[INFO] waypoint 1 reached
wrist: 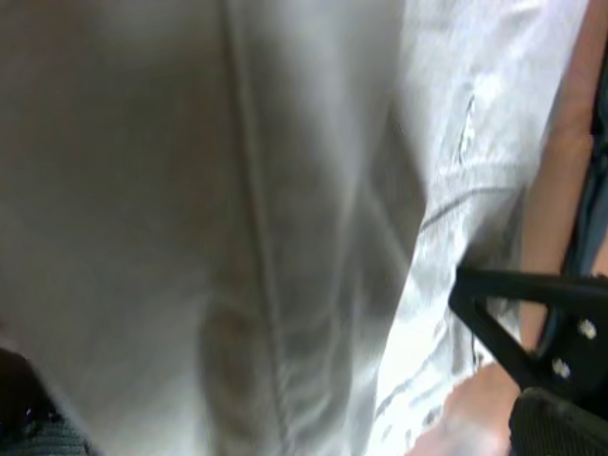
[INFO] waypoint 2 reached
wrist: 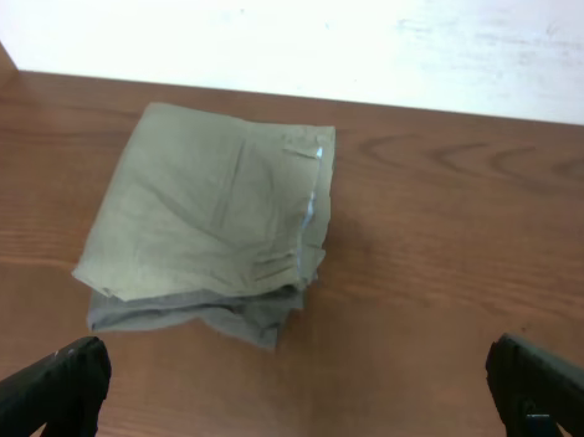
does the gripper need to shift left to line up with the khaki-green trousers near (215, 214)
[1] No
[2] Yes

[2]

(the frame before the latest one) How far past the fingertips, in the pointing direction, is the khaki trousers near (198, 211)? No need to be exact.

3 cm

